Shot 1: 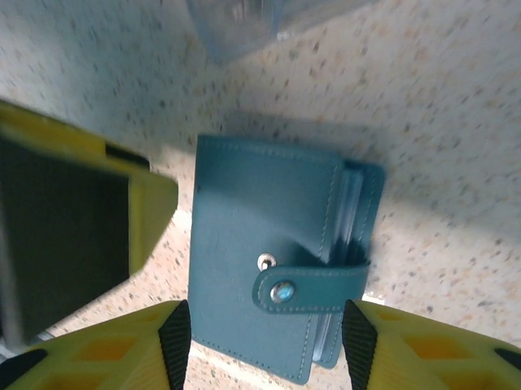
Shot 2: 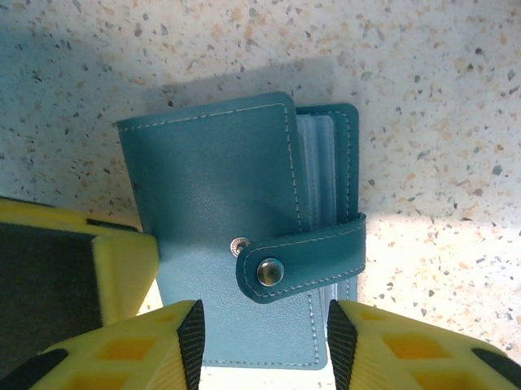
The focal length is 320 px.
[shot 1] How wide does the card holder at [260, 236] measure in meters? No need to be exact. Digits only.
0.08
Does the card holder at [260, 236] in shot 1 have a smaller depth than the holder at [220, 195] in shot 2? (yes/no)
no
